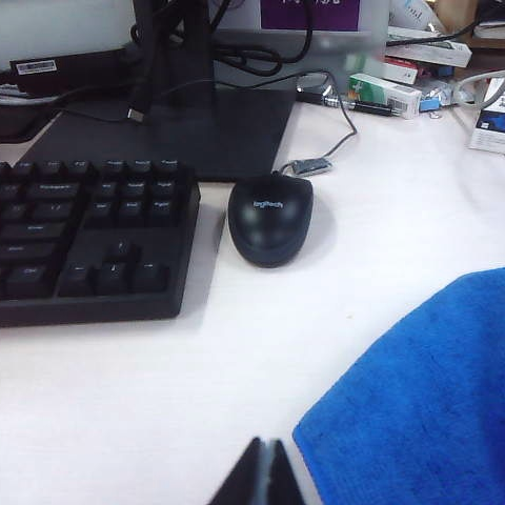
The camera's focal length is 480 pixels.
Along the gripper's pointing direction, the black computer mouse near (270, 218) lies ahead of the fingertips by 0.231 metres.
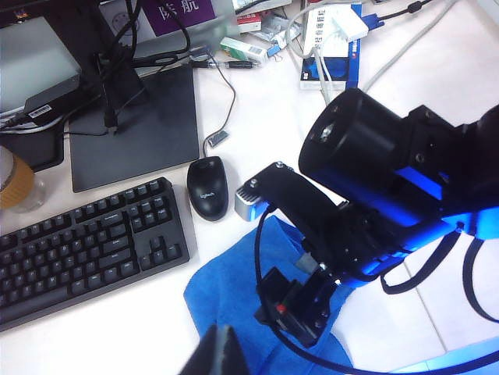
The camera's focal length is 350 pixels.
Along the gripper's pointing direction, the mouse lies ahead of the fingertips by 0.398 metres.
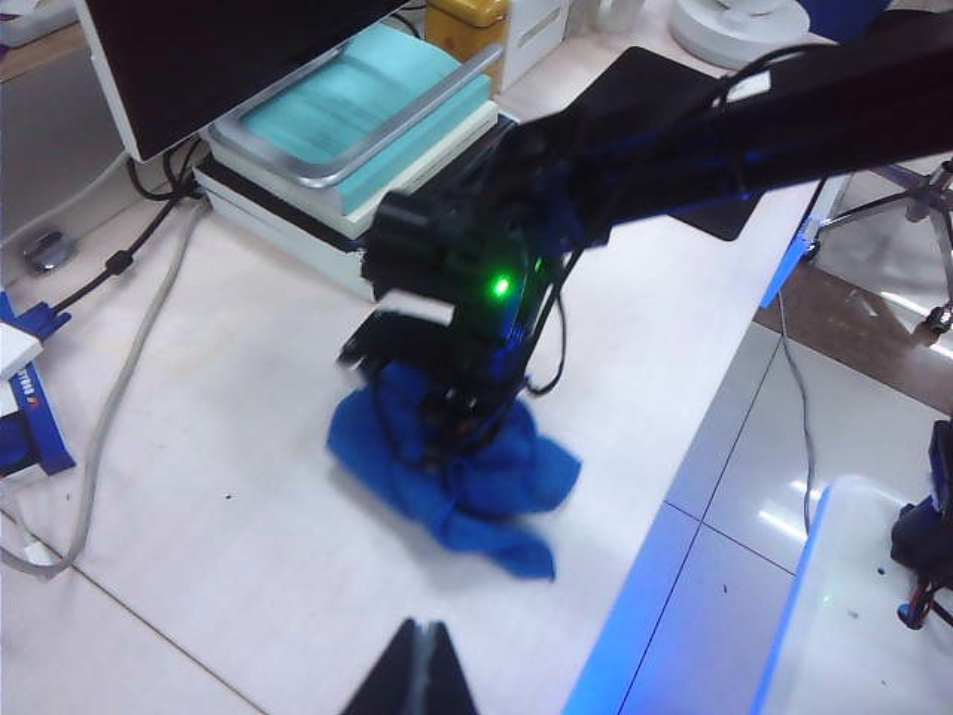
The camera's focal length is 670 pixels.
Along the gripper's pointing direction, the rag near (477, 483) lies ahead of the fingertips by 0.334 metres.
